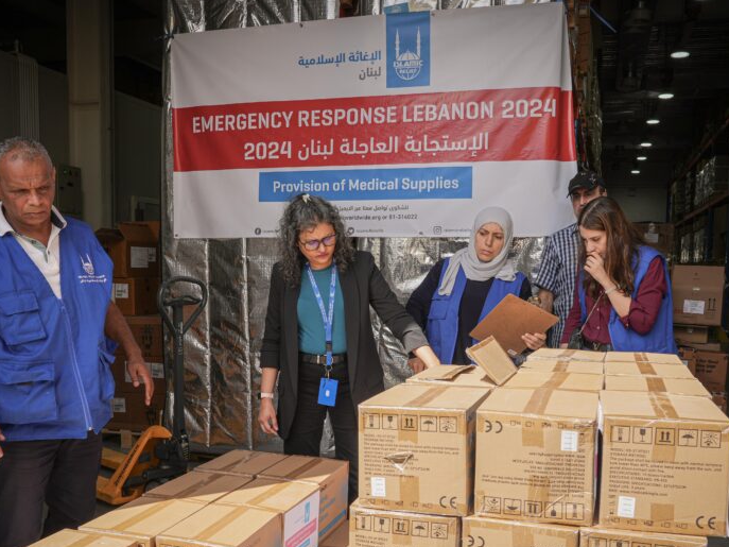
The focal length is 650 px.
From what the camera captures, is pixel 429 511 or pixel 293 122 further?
pixel 293 122

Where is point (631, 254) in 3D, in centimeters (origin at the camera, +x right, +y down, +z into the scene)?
(103, -7, 253)

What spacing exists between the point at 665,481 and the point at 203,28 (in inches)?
142

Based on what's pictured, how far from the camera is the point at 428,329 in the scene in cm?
294

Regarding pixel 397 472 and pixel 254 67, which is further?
pixel 254 67

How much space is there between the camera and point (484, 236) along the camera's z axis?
2.88 metres

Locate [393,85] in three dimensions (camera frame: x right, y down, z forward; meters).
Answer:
(0.16, -1.03, 3.56)

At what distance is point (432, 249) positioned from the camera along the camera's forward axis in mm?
3629

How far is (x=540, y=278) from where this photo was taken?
122 inches

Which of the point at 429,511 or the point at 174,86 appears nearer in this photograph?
the point at 429,511

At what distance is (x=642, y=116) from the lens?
1375 centimetres

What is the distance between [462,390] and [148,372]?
4.12 ft

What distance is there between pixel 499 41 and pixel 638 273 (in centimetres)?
152

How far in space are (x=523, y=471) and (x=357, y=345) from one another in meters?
1.24

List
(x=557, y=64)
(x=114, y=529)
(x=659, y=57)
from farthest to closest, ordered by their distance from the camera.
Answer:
(x=659, y=57) > (x=557, y=64) > (x=114, y=529)

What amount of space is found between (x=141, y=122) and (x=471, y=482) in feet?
22.7

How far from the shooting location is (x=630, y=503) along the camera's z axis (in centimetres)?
124

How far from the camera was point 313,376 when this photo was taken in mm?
2493

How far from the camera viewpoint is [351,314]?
8.11 ft

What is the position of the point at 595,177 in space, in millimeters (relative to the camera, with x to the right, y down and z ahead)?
(1080, -447, 3067)

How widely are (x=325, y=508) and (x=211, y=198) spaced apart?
242 centimetres

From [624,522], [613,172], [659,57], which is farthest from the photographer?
[613,172]

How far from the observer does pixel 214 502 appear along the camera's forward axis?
1685 millimetres
